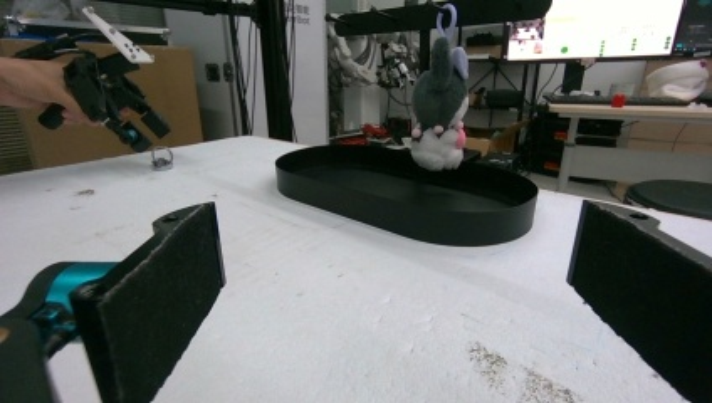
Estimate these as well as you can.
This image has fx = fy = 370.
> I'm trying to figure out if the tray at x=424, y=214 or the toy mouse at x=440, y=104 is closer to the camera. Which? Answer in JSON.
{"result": "tray"}
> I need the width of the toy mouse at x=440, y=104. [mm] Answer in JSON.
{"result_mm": 52}
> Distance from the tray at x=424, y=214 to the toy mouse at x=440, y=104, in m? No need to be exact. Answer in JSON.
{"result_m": 0.12}
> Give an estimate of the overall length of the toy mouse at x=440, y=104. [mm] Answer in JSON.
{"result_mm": 128}
